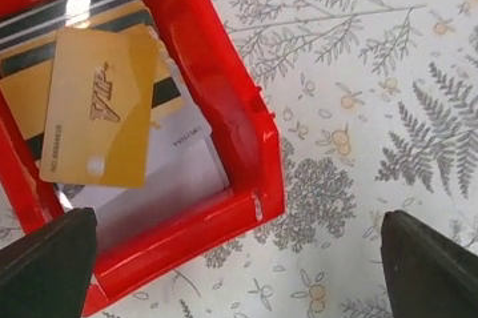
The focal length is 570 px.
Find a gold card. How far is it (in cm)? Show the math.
Position in the image: (101, 84)
Opposite edges: (91, 184), (107, 32)
Apparent span = √((107 − 91)² + (184 − 32)²) = 153 px
True span ≈ 8.4 cm
Distance from the camera = focal length × true span / apparent span = 570 × 8.4 / 153 = 31.3 cm
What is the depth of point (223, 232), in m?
0.302
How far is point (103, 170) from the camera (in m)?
0.302
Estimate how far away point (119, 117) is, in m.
0.309
